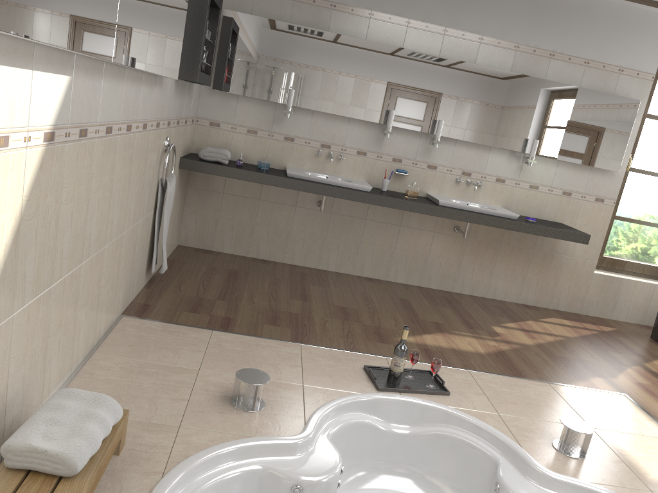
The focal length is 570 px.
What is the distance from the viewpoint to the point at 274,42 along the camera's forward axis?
438cm

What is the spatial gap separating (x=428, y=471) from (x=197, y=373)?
1.21m

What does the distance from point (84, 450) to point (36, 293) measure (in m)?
0.56

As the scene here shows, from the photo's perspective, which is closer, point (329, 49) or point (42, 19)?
point (42, 19)

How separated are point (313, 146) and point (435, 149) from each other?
1.01m

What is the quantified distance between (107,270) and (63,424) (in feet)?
3.61

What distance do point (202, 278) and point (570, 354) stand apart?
265cm

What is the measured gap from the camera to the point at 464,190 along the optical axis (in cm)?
483

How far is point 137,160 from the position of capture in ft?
9.56

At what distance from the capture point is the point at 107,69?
2.19m

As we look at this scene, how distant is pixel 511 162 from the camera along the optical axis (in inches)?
189

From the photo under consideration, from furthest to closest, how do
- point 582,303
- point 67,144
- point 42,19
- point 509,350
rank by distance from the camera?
point 582,303, point 509,350, point 67,144, point 42,19

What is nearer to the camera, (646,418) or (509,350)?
(646,418)

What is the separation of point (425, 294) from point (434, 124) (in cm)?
141

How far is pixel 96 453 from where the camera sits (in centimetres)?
174

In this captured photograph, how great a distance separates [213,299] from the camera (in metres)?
3.66

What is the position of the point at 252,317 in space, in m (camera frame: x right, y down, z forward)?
(-0.47, 0.43, 3.49)

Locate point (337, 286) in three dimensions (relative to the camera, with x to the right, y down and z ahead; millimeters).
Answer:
(69, 317, 4504)

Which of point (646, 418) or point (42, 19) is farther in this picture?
point (646, 418)

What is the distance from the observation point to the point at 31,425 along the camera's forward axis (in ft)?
5.47

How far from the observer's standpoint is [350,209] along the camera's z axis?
4806 millimetres

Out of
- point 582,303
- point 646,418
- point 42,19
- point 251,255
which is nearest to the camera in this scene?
point 42,19

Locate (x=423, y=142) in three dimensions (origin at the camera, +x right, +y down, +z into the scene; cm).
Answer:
(78, -86, 472)
